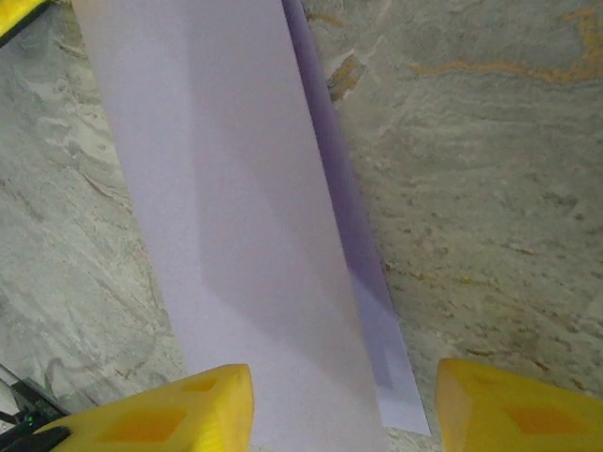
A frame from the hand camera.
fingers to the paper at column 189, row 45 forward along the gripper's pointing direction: 6.0 cm.
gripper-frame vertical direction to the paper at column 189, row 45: Up.
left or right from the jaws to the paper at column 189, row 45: Left.
